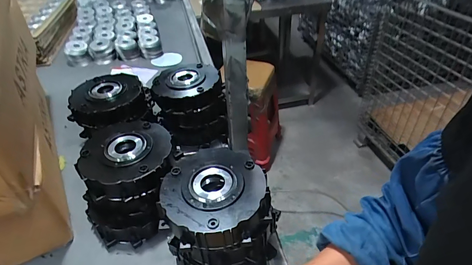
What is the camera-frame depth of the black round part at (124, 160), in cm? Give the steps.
Opposite edges: (76, 165), (169, 165)
Actual span across the line of sight ~ 17.7 cm
Span in the image = 169 - 76 = 93 px
Focal length ~ 300 px
Distance from the camera = focal length * actual span / span in the image = 300 * 17.7 / 93 = 57.1 cm
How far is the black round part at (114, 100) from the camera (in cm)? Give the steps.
Opposite edges: (68, 108), (145, 92)
Actual span across the line of sight ~ 19.5 cm
Span in the image = sqrt((145 - 68)**2 + (108 - 92)**2) = 79 px
Distance from the camera = focal length * actual span / span in the image = 300 * 19.5 / 79 = 74.1 cm
